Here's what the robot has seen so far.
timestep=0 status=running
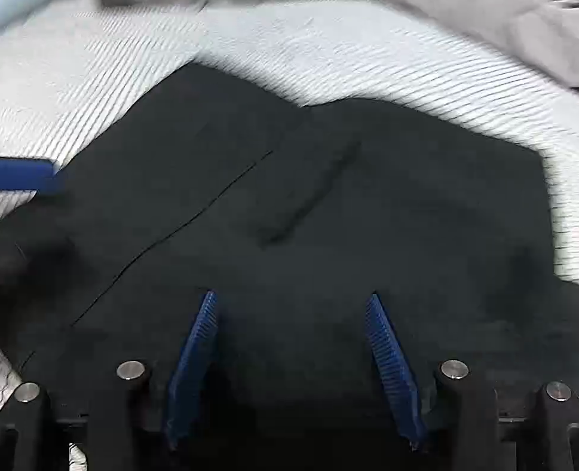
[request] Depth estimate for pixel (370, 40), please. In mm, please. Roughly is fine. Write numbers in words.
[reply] Three hundred sixty-three millimetres
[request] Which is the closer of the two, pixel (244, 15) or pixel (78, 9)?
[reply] Pixel (244, 15)
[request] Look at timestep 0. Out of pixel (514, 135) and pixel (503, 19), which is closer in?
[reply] Pixel (514, 135)
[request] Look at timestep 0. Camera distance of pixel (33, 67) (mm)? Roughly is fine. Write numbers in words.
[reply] Three hundred fifty-eight millimetres
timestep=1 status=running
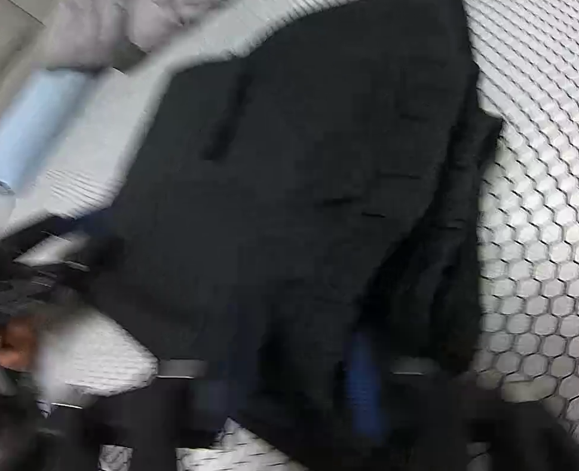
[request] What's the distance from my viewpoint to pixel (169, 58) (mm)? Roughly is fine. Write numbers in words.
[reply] Five hundred twenty-two millimetres
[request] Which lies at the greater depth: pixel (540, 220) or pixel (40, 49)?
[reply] Pixel (40, 49)
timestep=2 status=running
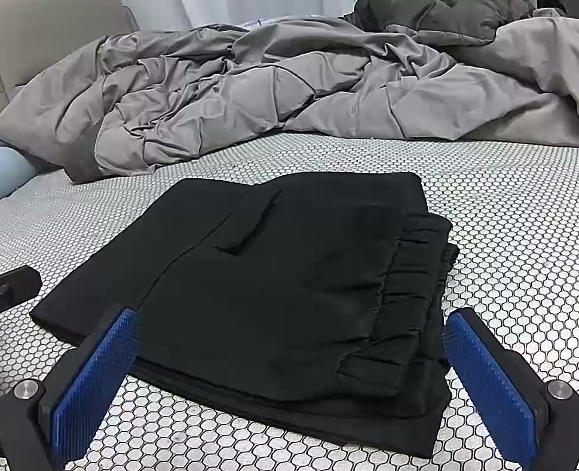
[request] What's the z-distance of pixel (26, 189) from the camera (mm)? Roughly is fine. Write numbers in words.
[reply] Seven hundred eleven millimetres
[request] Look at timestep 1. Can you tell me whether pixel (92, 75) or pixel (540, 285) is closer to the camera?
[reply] Pixel (540, 285)
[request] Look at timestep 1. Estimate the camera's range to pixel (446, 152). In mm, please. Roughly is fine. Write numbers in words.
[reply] One hundred forty millimetres
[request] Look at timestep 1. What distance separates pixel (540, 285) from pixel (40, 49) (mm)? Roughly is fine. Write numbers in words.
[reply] One thousand one hundred forty-two millimetres
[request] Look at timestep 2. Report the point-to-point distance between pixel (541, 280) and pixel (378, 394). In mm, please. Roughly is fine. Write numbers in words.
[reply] One hundred seventy-three millimetres
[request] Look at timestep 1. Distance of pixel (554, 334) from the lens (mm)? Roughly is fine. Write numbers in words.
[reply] One hundred nine millimetres
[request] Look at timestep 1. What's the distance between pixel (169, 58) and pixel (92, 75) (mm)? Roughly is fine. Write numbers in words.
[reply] Four hundred forty-five millimetres
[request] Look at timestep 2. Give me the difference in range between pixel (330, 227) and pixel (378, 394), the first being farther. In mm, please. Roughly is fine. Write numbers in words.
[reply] One hundred twenty-three millimetres
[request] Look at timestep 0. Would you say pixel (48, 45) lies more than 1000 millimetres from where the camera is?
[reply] No
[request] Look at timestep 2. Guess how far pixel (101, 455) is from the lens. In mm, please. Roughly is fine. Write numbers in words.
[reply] One hundred seventy-nine millimetres
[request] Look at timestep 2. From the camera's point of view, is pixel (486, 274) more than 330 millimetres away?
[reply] No
